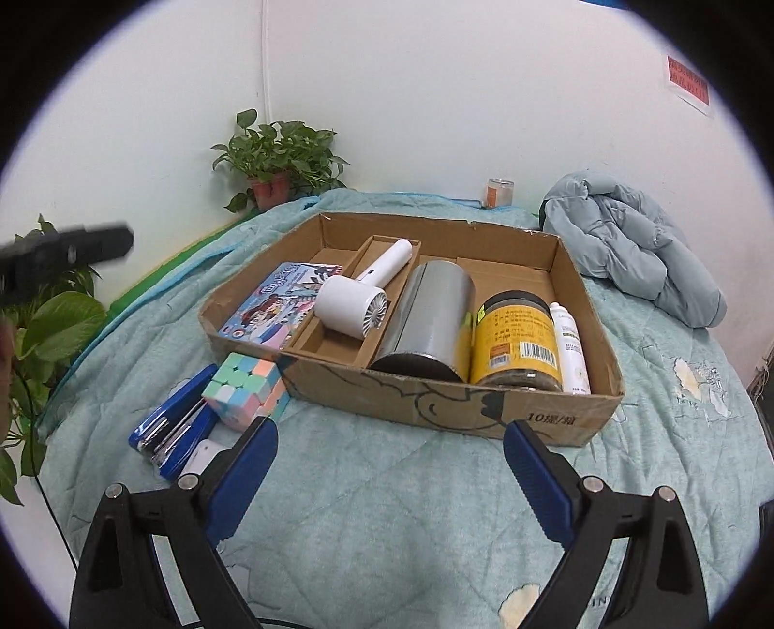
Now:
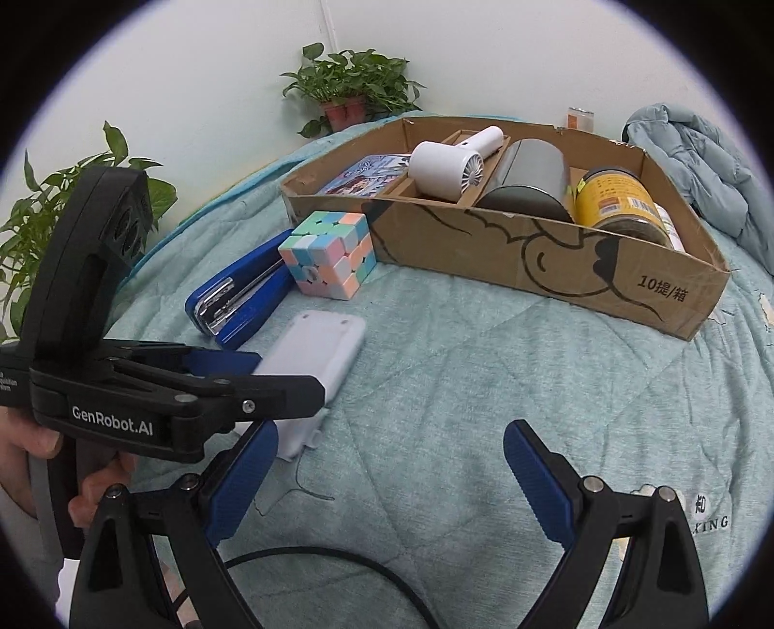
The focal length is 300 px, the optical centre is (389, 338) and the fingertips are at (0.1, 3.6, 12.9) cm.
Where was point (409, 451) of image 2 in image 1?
[329, 575]
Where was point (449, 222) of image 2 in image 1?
[349, 379]
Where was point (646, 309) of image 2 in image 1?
[536, 433]
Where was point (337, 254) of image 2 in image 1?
[253, 408]
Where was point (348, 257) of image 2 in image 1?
[263, 406]
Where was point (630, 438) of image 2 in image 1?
[513, 549]
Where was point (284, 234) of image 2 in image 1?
[206, 372]
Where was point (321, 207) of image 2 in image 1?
[237, 349]
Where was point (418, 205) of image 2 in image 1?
[320, 364]
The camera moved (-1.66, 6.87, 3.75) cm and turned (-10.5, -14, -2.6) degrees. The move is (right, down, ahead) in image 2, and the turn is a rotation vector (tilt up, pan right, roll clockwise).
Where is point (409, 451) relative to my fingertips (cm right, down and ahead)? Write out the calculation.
Same point in image 1: (329, 575)
Lens distortion: too large to triangulate
Estimated depth: about 14.7 cm
Right of the camera: about 1.0 cm
Down from the camera: about 5.8 cm
From the fingertips = (right, down, depth) - fingertips = (1.0, 5.8, 14.7) - (0.1, 3.6, 12.9) = (0.9, 2.2, 1.8) cm
Is that point where the fingertips would close? no
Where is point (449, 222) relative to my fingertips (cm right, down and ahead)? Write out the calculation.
Same point in image 1: (349, 379)
Lens distortion: too large to triangulate
Estimated depth: about 19.2 cm
Right of the camera: about 4.1 cm
Down from the camera: about -7.9 cm
From the fingertips = (right, down, depth) - fingertips = (4.1, -7.9, 19.2) - (0.1, 3.6, 12.9) = (4.0, -11.5, 6.3) cm
Is that point where the fingertips would close? no
